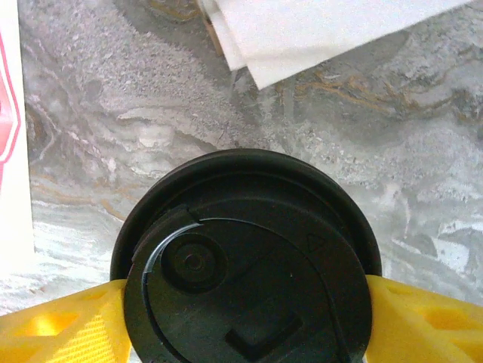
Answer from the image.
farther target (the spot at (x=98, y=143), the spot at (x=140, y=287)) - The spot at (x=98, y=143)
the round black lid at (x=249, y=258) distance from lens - 0.08 m
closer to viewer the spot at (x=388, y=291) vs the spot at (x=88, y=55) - The spot at (x=388, y=291)
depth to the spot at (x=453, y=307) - 0.07 m
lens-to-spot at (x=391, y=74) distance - 0.19 m
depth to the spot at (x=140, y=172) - 0.21 m
